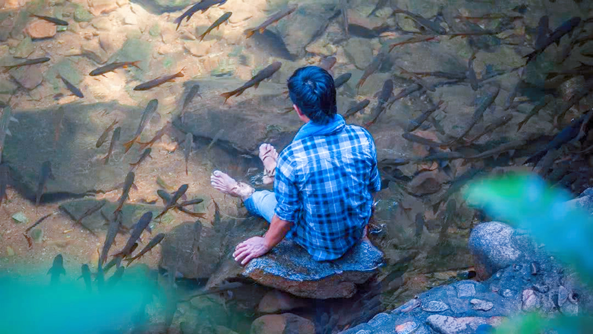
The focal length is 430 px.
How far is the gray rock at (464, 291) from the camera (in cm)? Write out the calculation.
Edge pixels: (457, 290), (475, 290)
Actual size ≈ 12.9 cm
Size in pixels = 475 − 457 = 18 px
Distance from the camera = focal length × actual size / size in pixels = 430 × 12.9 / 18 = 308.2 cm
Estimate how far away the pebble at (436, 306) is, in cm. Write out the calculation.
Edge pixels: (421, 306), (448, 306)
Actual size ≈ 18.5 cm
Size in pixels = 448 − 421 = 27 px
Distance from the camera = focal length × actual size / size in pixels = 430 × 18.5 / 27 = 294.6 cm
